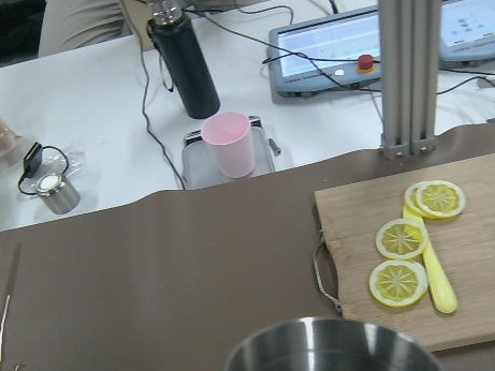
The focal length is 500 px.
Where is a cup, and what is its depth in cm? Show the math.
Location: (226, 132)
Opposite edges: (211, 148), (252, 141)
Apparent size = sqrt((252 - 211)^2 + (148 - 141)^2) = 42 px
True size: about 6.2 cm
Depth = focal length * true size / apparent size = 500 * 6.2 / 42 = 73.8 cm
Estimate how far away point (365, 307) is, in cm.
53.0
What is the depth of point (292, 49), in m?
1.001
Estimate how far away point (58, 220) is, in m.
0.719
